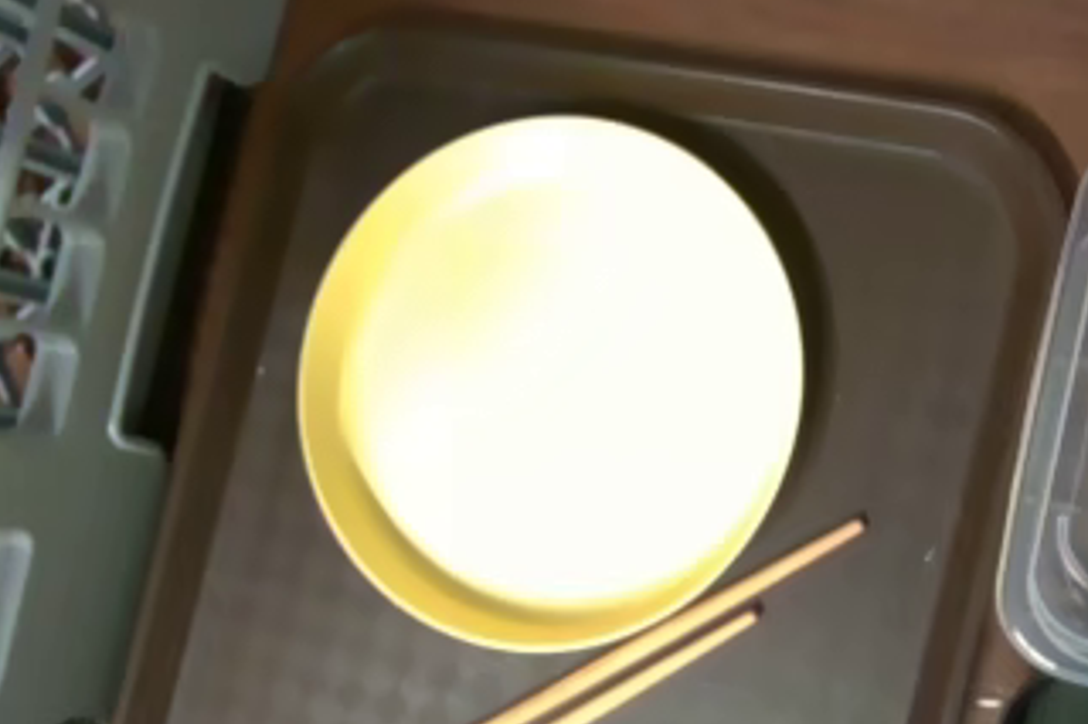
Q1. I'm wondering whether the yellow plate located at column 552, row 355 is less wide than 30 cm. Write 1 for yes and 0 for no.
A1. 1

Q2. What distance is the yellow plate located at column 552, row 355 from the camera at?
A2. The z-distance from the camera to the yellow plate located at column 552, row 355 is 40.1 cm.

